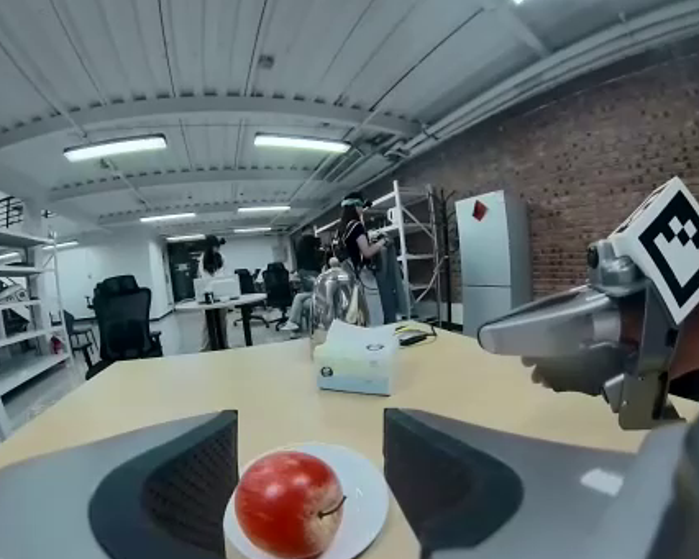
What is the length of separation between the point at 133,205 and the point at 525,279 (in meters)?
6.014

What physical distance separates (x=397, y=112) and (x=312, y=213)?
2.591 meters

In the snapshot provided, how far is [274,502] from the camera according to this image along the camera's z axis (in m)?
0.111

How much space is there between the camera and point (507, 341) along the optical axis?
17.6cm

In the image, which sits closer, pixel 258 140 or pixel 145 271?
pixel 258 140

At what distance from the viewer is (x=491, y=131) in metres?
2.491

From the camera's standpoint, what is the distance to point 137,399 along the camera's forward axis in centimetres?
33.3

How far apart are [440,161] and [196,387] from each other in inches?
143.93

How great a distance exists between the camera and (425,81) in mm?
2279

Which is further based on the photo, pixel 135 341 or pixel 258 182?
pixel 258 182

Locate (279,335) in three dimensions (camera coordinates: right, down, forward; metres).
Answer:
(-1.073, 0.871, 3.681)

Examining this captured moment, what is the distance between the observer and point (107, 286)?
1.419m

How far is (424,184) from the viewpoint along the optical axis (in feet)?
11.388

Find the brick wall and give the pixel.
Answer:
[568,194]

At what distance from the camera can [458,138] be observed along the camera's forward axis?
9.420ft

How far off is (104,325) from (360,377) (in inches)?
83.68

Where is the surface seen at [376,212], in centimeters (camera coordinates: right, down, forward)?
(43.8, -105.9, 390.5)

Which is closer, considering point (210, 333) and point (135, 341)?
point (135, 341)
